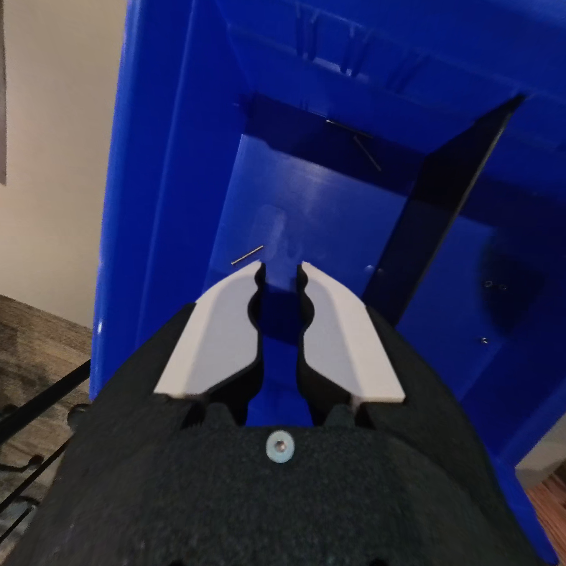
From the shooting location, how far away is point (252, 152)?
0.181 metres

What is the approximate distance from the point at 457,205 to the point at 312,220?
0.326 feet

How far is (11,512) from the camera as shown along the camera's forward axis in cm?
165.0

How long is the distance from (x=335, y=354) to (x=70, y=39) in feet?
0.917

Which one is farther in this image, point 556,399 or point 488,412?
point 488,412

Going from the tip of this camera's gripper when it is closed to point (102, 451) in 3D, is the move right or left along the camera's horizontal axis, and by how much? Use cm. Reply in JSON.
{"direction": "left", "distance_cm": 3.8}

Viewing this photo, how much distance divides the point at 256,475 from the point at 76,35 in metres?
0.288

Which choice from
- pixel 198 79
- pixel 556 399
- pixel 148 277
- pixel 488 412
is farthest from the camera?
pixel 488 412

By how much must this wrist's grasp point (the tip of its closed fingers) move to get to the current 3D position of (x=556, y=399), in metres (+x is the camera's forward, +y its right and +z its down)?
(0.018, 0.187, 0.089)

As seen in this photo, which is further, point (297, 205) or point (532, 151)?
point (297, 205)

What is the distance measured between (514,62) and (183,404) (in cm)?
15.7

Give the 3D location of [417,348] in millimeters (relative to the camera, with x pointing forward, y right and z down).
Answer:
(212, 120, 58)

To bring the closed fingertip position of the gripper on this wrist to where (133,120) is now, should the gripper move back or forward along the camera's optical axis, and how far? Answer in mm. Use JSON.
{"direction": "back", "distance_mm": 51}

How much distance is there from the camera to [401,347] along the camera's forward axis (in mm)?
78

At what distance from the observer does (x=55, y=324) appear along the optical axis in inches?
45.71

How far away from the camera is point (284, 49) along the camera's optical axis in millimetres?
119

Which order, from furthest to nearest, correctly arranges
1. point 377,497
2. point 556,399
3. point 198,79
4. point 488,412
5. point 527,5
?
point 488,412, point 556,399, point 198,79, point 527,5, point 377,497

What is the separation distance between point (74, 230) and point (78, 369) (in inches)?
32.74

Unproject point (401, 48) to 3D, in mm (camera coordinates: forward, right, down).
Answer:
(96, 48, -95)

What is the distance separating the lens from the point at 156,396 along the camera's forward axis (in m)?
0.062

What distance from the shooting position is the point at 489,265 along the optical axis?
0.186 m

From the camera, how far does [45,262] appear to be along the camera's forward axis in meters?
0.226

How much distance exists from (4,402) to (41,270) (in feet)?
6.242

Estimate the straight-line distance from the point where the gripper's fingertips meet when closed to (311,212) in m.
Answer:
0.068

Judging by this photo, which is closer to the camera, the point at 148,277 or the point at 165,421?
the point at 165,421

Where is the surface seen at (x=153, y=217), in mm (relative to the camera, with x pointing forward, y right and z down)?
(123, -67, -34)

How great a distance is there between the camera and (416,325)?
206mm
